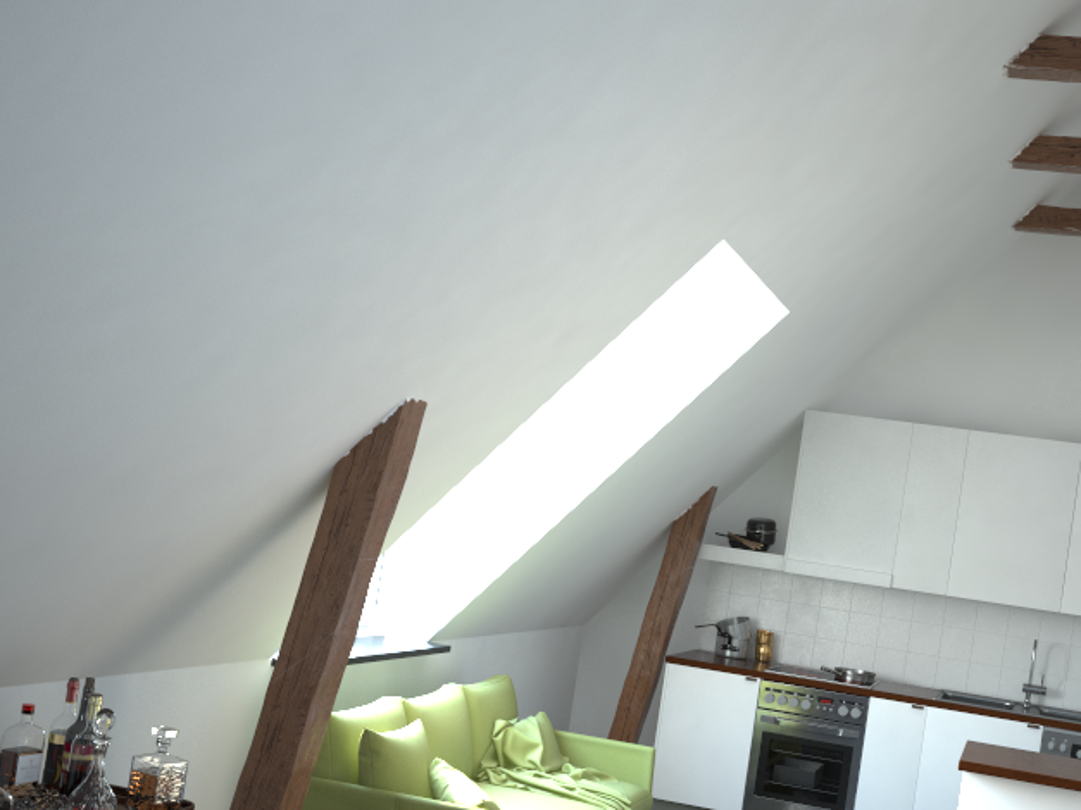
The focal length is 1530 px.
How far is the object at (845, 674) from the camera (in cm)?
845.4
